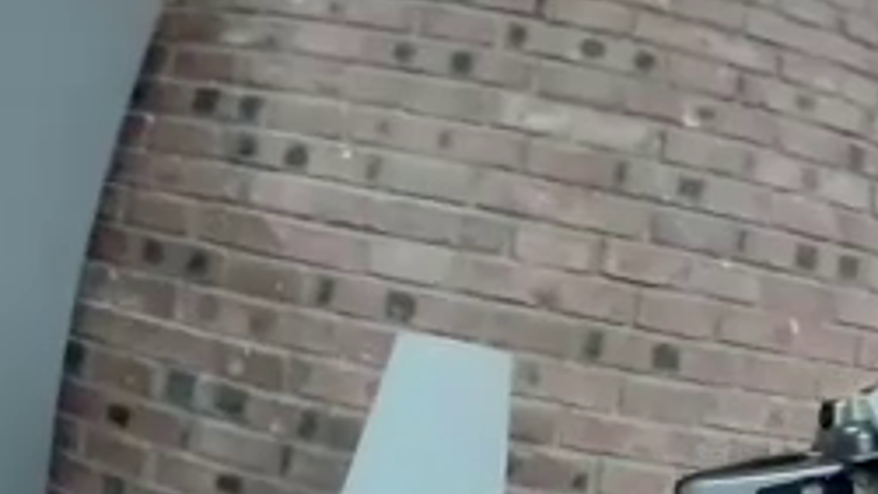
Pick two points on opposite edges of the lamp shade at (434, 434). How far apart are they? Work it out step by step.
Physical size ≈ 13.4 cm
Edges: (363, 429), (509, 441)
Apparent size = √((509 − 363)² + (441 − 429)²) = 146 px
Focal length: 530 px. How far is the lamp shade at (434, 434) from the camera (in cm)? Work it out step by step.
Depth = focal length × physical size / apparent size = 530 × 13.4 / 146 = 48.6 cm
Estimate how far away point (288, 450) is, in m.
0.671
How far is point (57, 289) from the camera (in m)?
0.588
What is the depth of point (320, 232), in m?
0.701
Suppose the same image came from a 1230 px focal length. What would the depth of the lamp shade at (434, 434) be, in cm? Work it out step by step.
Depth = focal length × physical size / apparent size = 1230 × 13.4 / 146 = 112.9 cm
